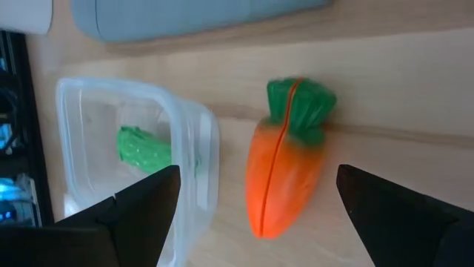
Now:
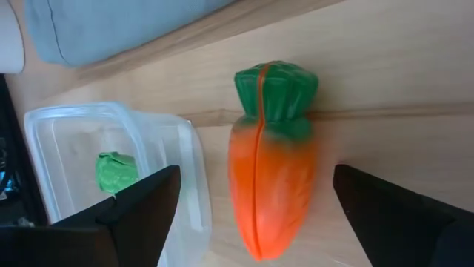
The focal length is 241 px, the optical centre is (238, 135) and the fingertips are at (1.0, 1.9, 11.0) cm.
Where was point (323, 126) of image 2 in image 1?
[334, 136]
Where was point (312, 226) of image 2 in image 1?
[310, 217]
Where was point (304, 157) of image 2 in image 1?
[314, 160]
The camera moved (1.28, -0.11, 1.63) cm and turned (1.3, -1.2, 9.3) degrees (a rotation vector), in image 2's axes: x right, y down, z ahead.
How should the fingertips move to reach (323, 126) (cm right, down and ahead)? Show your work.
In image 1: (334, 136)
Lens distortion: small
Corrected for the turn = (334, 136) rotated by (-1.3, 1.2, -9.3) degrees = (339, 125)
Parallax in x = 339 - 323 = 16 px
Pixels from centre = 339 - 238 = 101 px
Depth = (focal length * move right - pixels from centre * move ahead) / parallax = (241 * 1.28 - 101 * 1.63) / 16 = (308.48 - 164.63) / 16 = 143.85 / 16 = 9.0 cm
Right of the camera = (x - centre x) * depth / focal length = (323 - 238) * 9.0 / 241 = 3.2 cm
Down from the camera = (y - centre y) * depth / focal length = (126 - 135) * 9.0 / 241 = -0.3 cm
From the fingertips = (right, down, depth) - fingertips = (3.2, -0.3, 9.0) - (1.0, 1.9, 11.0) = (2.2, -2.2, -2.0) cm
If I closed now, would that point be between the fingertips? no
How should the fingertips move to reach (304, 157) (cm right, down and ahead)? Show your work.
In image 1: (314, 160)
Lens distortion: small
Corrected for the turn = (314, 160) rotated by (-1.3, 1.2, -9.3) degrees = (323, 153)
Parallax in x = 323 - 304 = 19 px
Pixels from centre = 323 - 238 = 85 px
Depth = (focal length * move right - pixels from centre * move ahead) / parallax = (241 * 1.28 - 85 * 1.63) / 19 = (308.48 - 138.55) / 19 = 169.93 / 19 = 8.9 cm
Right of the camera = (x - centre x) * depth / focal length = (304 - 238) * 8.9 / 241 = 2.4 cm
Down from the camera = (y - centre y) * depth / focal length = (157 - 135) * 8.9 / 241 = 0.8 cm
From the fingertips = (right, down, depth) - fingertips = (2.4, 0.8, 8.9) - (1.0, 1.9, 11.0) = (1.4, -1.1, -2.1) cm
If I closed now, would that point be between the fingertips? maybe
